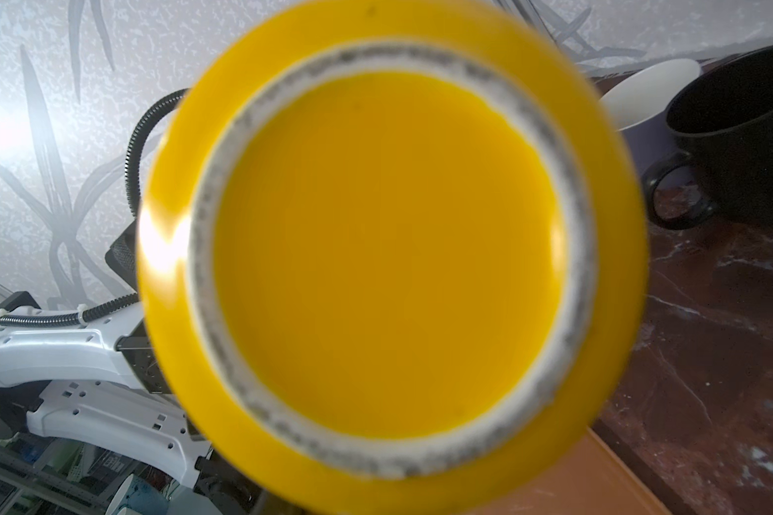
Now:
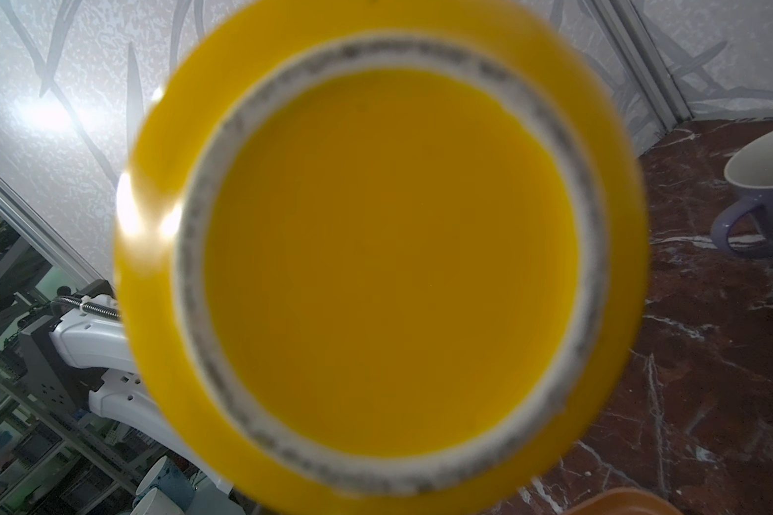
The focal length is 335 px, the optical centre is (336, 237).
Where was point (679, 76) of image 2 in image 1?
[561, 41]
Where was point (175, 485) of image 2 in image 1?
[146, 500]
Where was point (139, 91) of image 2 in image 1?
[41, 98]
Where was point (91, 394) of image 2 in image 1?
[29, 415]
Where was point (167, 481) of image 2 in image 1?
[137, 498]
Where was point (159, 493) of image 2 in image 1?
[130, 511]
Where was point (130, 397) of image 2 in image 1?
[75, 412]
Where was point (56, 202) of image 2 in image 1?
out of view
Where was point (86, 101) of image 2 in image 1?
out of view
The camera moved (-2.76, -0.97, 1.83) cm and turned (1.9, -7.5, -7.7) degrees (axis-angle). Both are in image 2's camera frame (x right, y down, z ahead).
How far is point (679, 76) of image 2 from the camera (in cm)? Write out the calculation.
Match in image 1: (561, 41)
Lens distortion: small, but non-square pixels can throw off triangulation
Depth by eye ≈ 53.3 cm
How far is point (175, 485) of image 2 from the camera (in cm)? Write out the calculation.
Match in image 1: (146, 500)
Lens distortion: small, but non-square pixels can throw off triangulation
Depth by eye ≈ 73.8 cm
